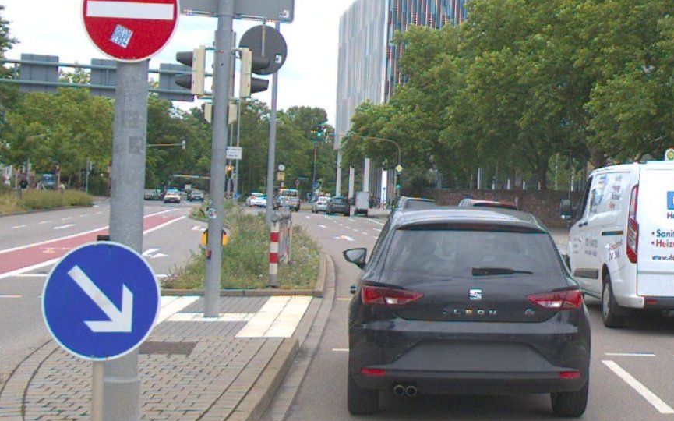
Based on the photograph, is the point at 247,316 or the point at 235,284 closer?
the point at 247,316

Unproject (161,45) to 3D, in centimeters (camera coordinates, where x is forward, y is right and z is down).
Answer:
(764, -103, -93)

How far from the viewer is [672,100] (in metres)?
56.0

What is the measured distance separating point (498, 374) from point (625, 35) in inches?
2417

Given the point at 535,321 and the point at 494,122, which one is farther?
the point at 494,122

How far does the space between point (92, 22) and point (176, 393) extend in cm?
308

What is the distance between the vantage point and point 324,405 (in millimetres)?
9774

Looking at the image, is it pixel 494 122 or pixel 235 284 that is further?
pixel 494 122

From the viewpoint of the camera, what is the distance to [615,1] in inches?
2420

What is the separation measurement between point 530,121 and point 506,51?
5.73 m

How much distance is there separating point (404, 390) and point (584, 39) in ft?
185

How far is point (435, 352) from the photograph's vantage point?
26.0 feet

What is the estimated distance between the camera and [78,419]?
28.3 feet

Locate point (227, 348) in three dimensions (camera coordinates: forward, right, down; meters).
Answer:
(12.34, -1.03, 1.25)

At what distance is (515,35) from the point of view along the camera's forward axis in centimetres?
7458

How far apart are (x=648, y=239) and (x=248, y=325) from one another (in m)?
4.92

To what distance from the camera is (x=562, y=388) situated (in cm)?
788

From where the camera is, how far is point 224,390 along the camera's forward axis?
9.70 metres

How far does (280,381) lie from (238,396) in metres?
0.87

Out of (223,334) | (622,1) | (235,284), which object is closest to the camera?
(223,334)

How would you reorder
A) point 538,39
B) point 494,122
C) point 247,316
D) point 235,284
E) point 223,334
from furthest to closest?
point 494,122 → point 538,39 → point 235,284 → point 247,316 → point 223,334

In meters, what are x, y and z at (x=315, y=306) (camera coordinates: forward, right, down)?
(18.06, -0.28, 1.29)

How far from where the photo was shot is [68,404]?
30.2 feet
